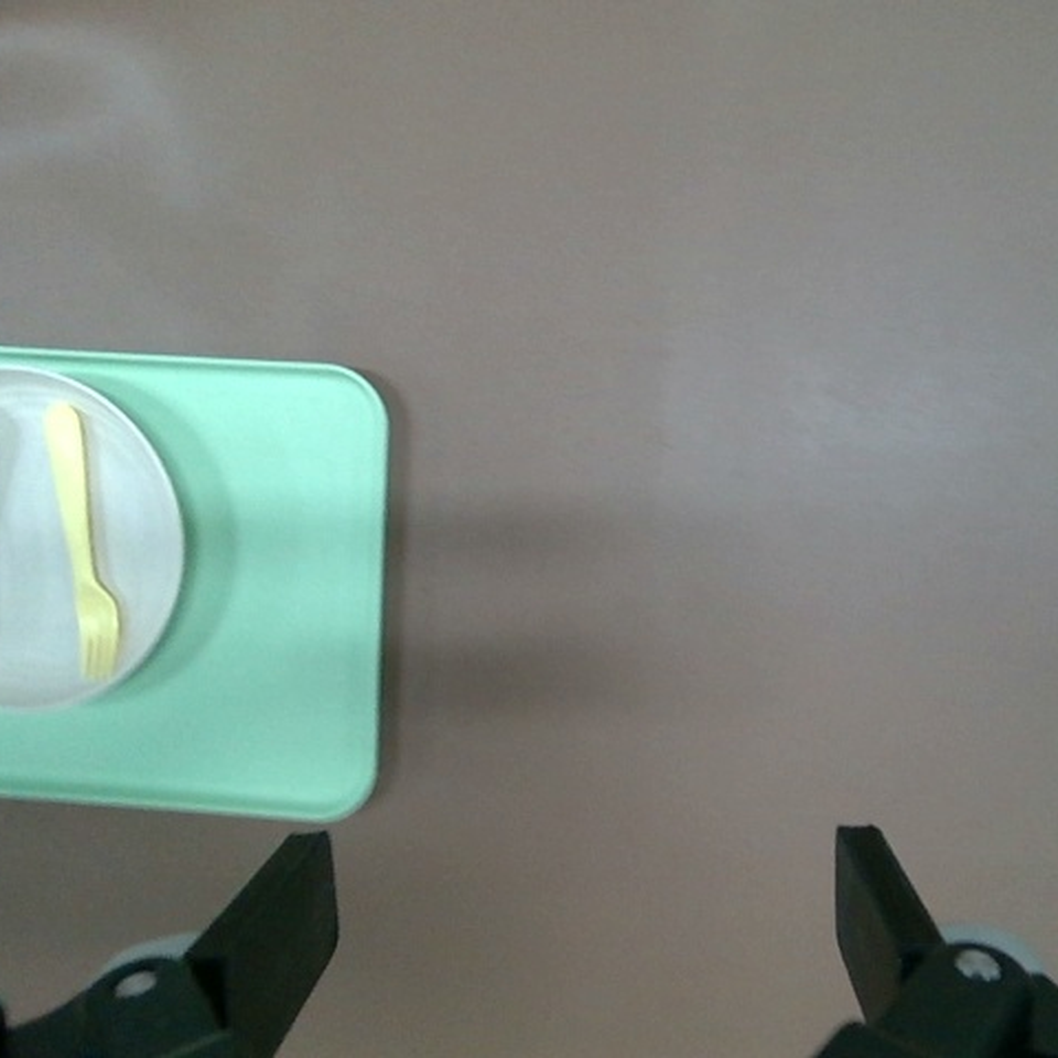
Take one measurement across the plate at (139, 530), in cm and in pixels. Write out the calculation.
Physical size ≈ 19.5 cm
Opposite edges: (58, 375), (58, 706)
Size in pixels = 706 - 375 = 331 px
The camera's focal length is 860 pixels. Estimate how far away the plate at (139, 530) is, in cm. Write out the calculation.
Depth = focal length × physical size / size in pixels = 860 × 19.5 / 331 = 50.7 cm
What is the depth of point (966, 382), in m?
0.473
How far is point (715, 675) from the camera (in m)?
0.492
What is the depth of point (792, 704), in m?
0.491
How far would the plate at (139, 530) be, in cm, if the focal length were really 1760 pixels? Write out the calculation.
Depth = focal length × physical size / size in pixels = 1760 × 19.5 / 331 = 103.7 cm
